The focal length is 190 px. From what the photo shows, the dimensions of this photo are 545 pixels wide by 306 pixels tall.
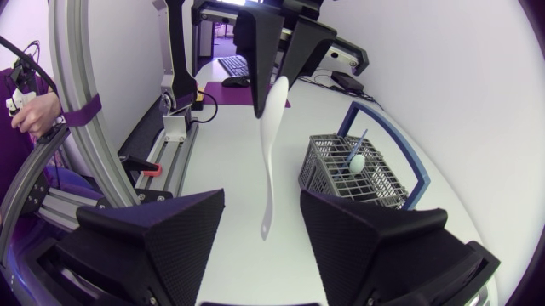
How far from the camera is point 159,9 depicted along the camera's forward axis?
281mm

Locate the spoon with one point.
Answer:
(271,144)

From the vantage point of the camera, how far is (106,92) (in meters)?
1.121

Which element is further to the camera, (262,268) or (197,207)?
(262,268)

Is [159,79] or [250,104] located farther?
[159,79]

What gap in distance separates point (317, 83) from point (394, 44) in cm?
51.0

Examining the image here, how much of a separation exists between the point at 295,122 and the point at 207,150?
1.029ft

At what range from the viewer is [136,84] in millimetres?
1571

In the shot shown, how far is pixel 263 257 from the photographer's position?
283mm

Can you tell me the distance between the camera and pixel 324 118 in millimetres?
708

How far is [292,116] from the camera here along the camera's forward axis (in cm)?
68.7

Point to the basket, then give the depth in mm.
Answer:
[348, 171], 313 mm

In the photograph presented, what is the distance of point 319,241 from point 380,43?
1.171m

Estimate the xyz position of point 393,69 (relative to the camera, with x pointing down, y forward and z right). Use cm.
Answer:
(-38.5, 78.6, 66.8)

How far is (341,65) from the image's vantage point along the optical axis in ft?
4.345

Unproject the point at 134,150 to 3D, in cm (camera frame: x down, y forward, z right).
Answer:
(6.6, 142.0, -114.4)

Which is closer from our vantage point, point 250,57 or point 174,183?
point 250,57

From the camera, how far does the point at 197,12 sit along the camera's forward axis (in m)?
0.130

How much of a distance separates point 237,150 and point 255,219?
204 millimetres
